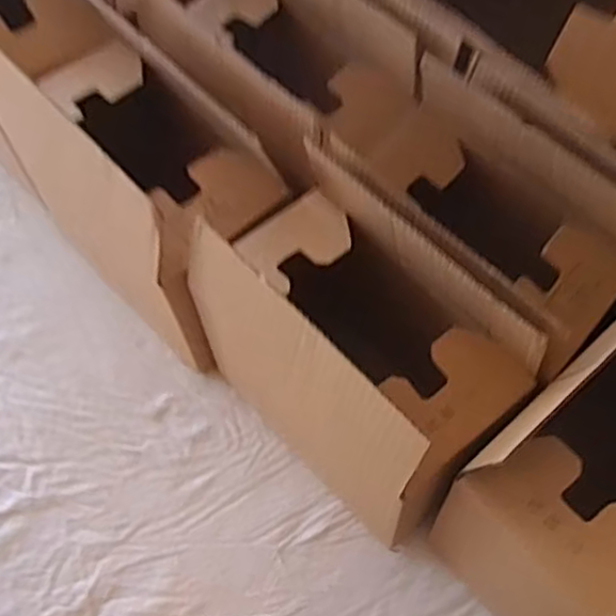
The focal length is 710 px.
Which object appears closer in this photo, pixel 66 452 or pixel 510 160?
pixel 510 160

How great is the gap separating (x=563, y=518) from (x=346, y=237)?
0.253 m

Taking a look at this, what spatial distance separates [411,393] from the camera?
0.464m

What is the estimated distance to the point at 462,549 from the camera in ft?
1.688

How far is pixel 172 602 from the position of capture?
56.7 centimetres

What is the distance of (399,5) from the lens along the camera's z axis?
59.7 centimetres

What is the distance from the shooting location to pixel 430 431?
458 millimetres

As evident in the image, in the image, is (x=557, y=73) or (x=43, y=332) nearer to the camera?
(x=557, y=73)

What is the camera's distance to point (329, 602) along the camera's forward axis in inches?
22.23

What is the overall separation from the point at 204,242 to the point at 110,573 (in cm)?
29.2

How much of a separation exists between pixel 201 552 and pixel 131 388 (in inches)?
6.81

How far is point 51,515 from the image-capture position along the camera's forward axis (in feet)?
2.009

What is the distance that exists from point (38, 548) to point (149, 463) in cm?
11.3

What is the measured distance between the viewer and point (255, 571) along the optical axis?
57.9 centimetres

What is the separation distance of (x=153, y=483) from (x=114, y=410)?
0.081m

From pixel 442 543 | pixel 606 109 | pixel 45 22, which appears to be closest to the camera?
pixel 606 109

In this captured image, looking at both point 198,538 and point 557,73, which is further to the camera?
point 198,538

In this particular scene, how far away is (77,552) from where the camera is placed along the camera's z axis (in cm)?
59.5

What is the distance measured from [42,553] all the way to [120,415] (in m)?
0.135

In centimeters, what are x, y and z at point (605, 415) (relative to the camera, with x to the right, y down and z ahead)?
(26.7, 9.7, 61.1)

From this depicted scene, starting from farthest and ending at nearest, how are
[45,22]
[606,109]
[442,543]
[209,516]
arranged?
1. [45,22]
2. [209,516]
3. [442,543]
4. [606,109]

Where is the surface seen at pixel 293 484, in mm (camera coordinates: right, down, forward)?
(-13, 156, 616)

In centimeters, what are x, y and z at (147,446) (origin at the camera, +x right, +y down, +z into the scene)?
(-14.3, 12.6, 64.1)
